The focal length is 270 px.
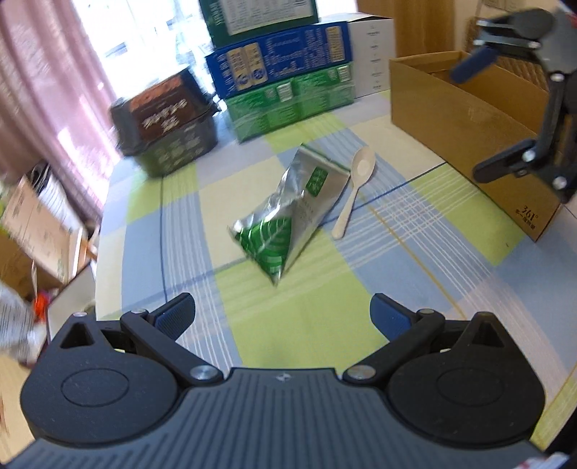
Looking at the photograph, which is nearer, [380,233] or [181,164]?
[380,233]

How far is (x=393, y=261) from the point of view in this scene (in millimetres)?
283

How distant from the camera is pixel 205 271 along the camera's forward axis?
32.6 centimetres

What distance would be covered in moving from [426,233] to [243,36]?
1.335 ft

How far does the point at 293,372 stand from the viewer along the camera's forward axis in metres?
0.061

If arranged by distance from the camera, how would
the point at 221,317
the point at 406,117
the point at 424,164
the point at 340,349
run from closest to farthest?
the point at 340,349, the point at 221,317, the point at 424,164, the point at 406,117

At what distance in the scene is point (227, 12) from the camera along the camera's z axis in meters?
0.316

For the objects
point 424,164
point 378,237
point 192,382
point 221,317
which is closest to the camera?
point 192,382

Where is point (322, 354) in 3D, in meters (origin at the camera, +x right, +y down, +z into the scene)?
(0.037, 0.117, 0.236)

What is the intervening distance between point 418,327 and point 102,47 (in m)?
1.556

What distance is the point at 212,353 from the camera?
0.257 metres

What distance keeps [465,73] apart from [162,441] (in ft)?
0.935

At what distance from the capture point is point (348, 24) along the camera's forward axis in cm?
38.9

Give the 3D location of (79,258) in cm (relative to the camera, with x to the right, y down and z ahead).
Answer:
(-91.2, 12.0, 95.1)

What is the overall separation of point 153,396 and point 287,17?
505 mm

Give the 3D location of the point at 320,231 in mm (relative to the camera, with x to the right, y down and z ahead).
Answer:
(45, 0, 331)

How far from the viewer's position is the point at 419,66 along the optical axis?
1.207 feet

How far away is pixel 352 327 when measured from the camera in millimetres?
247

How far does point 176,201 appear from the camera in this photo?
425 mm

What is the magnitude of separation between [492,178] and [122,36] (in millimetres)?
1642

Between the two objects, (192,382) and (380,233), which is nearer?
(192,382)

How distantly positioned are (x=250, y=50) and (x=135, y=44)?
1.212 m

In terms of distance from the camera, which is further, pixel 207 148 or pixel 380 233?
pixel 207 148
